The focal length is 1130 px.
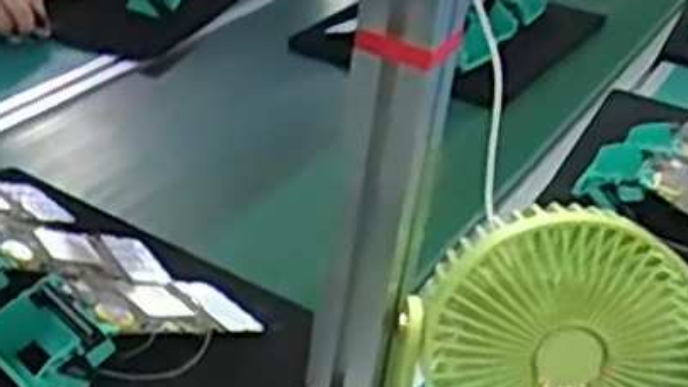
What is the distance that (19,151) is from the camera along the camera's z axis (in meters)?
1.355

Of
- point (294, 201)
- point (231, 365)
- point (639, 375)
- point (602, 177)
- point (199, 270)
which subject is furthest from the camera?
point (294, 201)

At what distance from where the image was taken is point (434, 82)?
555mm

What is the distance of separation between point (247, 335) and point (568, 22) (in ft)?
2.521

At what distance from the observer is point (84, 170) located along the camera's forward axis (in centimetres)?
134.9

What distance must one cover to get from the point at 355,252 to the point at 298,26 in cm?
70.7

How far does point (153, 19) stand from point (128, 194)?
0.233 metres

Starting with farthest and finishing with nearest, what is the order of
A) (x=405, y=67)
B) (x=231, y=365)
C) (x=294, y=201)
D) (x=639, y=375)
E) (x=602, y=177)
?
(x=294, y=201)
(x=602, y=177)
(x=231, y=365)
(x=639, y=375)
(x=405, y=67)

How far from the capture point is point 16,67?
1.199 meters

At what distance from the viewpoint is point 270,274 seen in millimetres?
1182

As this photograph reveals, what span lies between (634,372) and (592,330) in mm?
40

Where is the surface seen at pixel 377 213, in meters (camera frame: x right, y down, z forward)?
(0.017, 0.010, 0.593)

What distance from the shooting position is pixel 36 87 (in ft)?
3.988

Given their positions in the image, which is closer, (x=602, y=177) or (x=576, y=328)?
(x=576, y=328)

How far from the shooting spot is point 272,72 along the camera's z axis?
1.256 meters

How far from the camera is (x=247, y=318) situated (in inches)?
29.65

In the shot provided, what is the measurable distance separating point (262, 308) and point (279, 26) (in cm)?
53.1

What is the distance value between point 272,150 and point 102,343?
0.676 meters

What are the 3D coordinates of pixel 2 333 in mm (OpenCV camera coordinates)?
(-215, 88, 692)

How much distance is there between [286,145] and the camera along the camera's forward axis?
131.4cm

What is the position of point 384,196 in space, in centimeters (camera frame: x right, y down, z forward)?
(2.0, 0.1, 58.6)

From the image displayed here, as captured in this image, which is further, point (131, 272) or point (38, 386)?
point (131, 272)

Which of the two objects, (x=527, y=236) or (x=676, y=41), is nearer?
(x=527, y=236)
